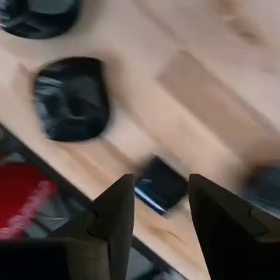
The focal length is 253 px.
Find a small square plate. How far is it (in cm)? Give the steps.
Pixel: (159, 184)
Edges: (139, 171), (178, 201)
Size in pixels = √((178 - 139)² + (201 - 171)²) = 49 px
Real size ≈ 5.7 cm
Depth = focal length × real size / size in pixels = 253 × 5.7 / 49 = 29.4 cm
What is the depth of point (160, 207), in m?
0.294
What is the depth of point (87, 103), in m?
0.243
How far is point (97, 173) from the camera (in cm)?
31.4
